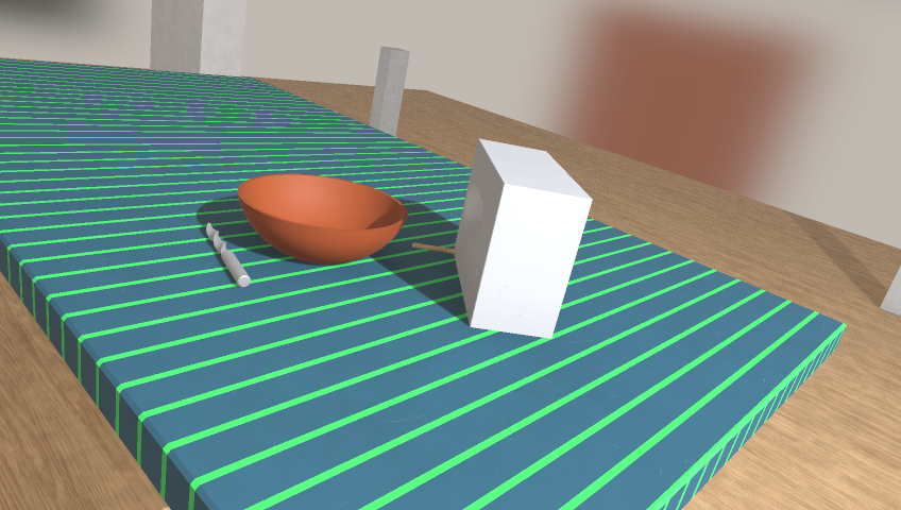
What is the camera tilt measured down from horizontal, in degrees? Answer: 21°
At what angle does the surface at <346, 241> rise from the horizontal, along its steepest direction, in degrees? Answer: 68°
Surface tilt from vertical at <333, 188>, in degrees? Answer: 21°
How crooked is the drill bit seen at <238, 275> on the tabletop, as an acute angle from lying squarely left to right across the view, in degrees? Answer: 58°
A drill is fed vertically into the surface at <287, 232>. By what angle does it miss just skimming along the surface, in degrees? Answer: 22°
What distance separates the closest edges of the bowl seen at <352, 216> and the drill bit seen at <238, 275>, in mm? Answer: 22 mm
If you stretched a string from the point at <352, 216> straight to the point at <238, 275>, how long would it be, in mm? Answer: 147 mm
